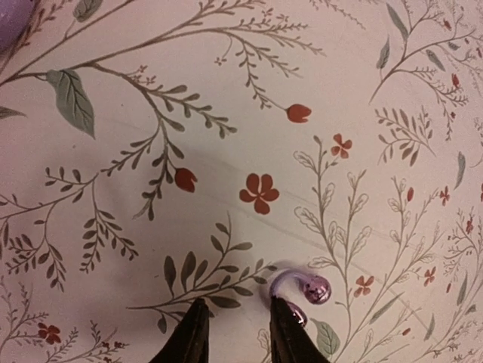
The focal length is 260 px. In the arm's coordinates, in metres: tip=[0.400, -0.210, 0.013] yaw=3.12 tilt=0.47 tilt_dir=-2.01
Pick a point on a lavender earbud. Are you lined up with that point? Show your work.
Lavender earbud: at (315, 287)
Where the gripper would land: (234, 294)
Offset right in the image ≈ 0.040 m
Offset up in the image ≈ -0.002 m
Image right, in the arm's axes = (cos(yaw), sin(yaw)) = (cos(3.12), sin(3.12)) = (-1.000, 0.022)
Image up, in the arm's axes = (-sin(yaw), cos(yaw)) = (-0.022, -1.000)
Move = offset right × image right + offset up × image up = 0.040 × (-1.000, 0.022) + (-0.002) × (-0.022, -1.000) = (-0.040, 0.003) m
New position = tip + move = (0.400, -0.210) + (-0.040, 0.003) = (0.360, -0.207) m
Length of the move = √((-0.040)² + 0.003²) = 0.040 m
Lined up (within 0.02 m)? 0.040 ≥ 0.02, so no
